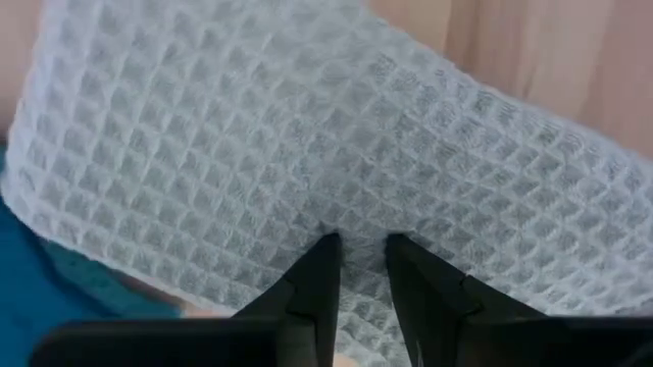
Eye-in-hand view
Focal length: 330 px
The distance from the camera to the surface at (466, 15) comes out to 9.4 centimeters.
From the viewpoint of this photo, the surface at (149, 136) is 9.5 centimeters away.
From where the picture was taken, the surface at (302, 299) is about 6.4 centimeters away.
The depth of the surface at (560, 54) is 9.9 centimeters.
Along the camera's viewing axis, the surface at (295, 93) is 9.2 centimeters out.
